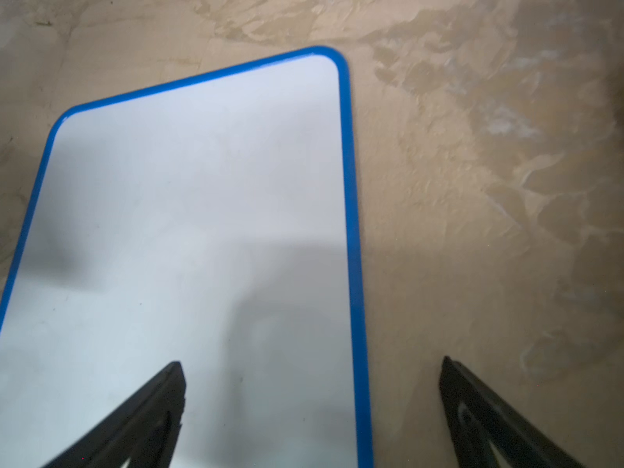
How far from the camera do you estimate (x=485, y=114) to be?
122 millimetres

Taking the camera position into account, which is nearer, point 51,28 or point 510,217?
point 510,217

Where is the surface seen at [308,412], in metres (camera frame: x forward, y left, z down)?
(0.111, 0.001, 0.069)

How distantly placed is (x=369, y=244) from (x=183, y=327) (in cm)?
10.0

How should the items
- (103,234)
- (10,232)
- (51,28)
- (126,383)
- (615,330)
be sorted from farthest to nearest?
(51,28) → (10,232) → (103,234) → (126,383) → (615,330)

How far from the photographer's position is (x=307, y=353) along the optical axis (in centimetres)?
11.6

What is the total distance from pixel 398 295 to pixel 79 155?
22.5 centimetres

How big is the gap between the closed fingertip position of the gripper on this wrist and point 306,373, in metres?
0.020

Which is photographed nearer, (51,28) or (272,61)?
(272,61)

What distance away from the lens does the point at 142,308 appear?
0.463 ft

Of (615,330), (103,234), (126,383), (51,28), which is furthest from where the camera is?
(51,28)

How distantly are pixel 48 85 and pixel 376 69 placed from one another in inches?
10.53

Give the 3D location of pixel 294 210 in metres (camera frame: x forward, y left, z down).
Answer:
(0.134, 0.009, -0.011)

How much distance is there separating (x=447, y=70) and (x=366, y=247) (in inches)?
3.71

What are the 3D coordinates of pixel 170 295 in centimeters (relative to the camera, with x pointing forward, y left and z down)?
(13.9, 7.4, 3.0)

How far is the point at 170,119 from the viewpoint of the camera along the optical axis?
171 millimetres

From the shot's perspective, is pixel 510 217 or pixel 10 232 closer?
pixel 510 217

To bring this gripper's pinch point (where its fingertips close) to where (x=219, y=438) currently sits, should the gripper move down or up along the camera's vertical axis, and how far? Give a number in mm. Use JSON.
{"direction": "down", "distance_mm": 34}

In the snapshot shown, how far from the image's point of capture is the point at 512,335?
99 millimetres

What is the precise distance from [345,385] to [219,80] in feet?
0.584

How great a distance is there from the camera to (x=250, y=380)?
0.120m

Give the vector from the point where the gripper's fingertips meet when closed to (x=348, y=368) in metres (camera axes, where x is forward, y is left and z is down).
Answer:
(0.015, -0.014, 0.003)

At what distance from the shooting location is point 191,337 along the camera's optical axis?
13.1 cm

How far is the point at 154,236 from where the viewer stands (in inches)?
5.91

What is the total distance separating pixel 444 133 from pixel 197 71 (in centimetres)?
16.0

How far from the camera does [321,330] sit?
0.384 feet

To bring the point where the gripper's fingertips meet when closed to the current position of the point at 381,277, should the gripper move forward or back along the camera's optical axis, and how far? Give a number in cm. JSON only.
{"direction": "forward", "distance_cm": 2.0}
